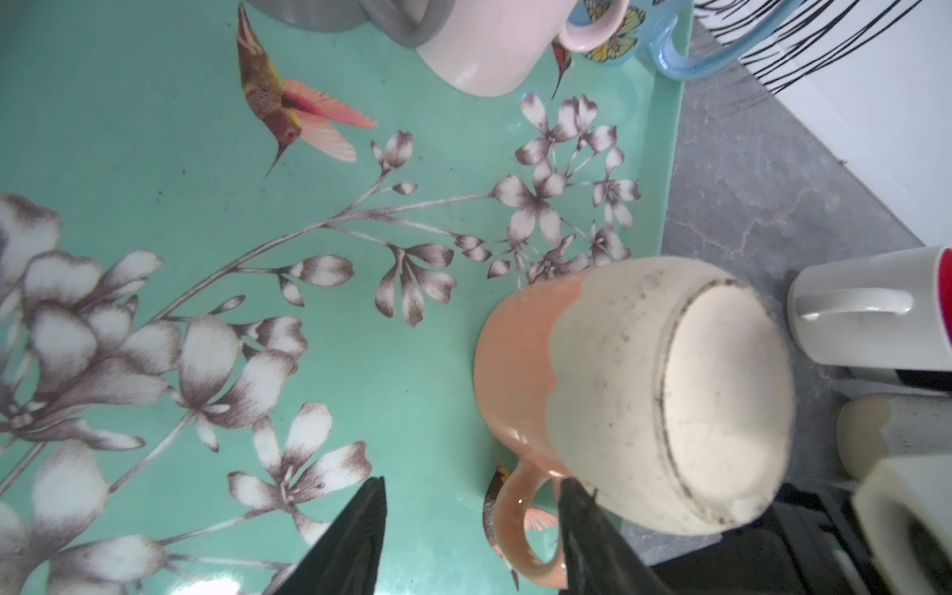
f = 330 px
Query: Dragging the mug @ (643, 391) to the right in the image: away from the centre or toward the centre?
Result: Away from the centre
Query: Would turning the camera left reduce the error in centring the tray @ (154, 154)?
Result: Yes
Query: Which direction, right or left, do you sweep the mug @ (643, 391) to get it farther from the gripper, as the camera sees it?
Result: Right
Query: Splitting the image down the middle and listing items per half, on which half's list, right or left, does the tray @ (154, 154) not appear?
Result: Right
